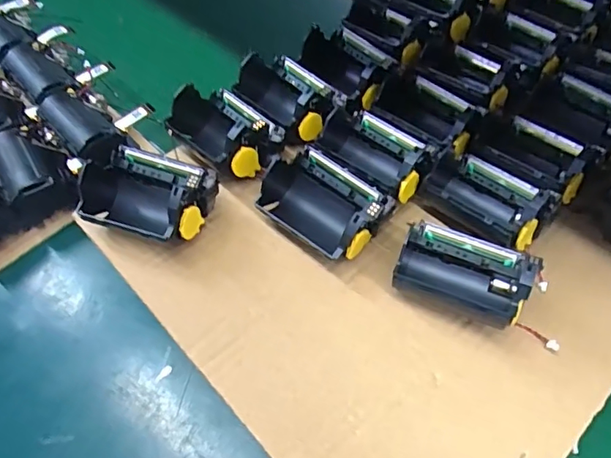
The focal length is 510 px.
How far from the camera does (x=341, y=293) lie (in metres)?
0.298

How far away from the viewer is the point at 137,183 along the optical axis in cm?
32.2

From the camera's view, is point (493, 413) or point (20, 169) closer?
point (493, 413)

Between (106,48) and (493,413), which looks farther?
(106,48)

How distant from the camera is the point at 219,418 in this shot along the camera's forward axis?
308mm

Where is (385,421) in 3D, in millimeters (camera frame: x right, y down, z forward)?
(41, 98, 259)

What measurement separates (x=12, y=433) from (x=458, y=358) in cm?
26.6

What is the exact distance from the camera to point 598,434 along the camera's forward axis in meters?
0.317

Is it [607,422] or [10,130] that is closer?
[607,422]

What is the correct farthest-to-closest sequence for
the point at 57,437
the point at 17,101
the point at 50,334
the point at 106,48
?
the point at 106,48
the point at 17,101
the point at 50,334
the point at 57,437

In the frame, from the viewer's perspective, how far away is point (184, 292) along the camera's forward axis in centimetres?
29.3

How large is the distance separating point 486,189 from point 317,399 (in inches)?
6.97

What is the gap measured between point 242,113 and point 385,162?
0.339ft

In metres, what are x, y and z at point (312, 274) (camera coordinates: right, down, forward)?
(0.004, 0.027, 0.303)

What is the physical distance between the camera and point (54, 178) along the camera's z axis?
352 millimetres

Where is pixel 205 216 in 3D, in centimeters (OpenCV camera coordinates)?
(-6.2, -0.7, 30.9)

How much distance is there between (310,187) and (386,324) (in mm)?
99

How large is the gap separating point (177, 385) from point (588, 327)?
25.0cm

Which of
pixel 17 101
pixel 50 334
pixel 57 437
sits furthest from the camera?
pixel 17 101

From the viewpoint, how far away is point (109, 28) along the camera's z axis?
49.3 cm

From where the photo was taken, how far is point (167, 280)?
0.297 m

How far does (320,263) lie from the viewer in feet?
1.022

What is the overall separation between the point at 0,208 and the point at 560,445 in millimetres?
368
